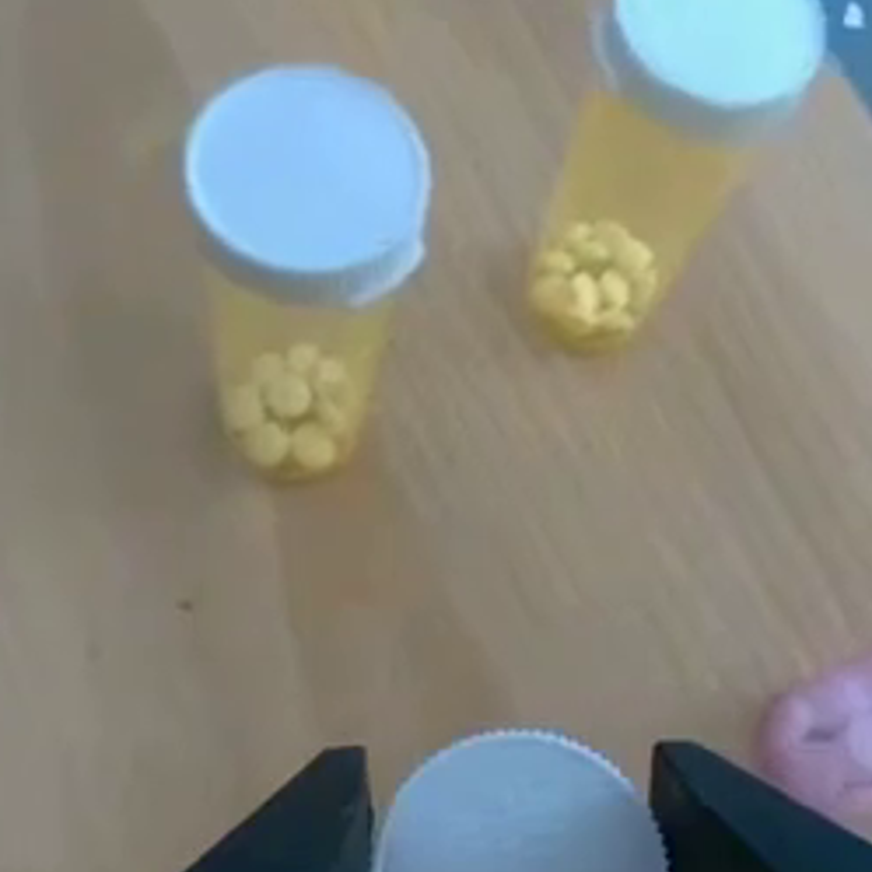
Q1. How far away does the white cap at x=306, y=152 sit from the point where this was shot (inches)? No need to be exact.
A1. The camera is separated from the white cap at x=306, y=152 by 5 in.

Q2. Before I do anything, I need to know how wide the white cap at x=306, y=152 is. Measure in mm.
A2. To grasp the white cap at x=306, y=152, the gripper must open about 25 mm.

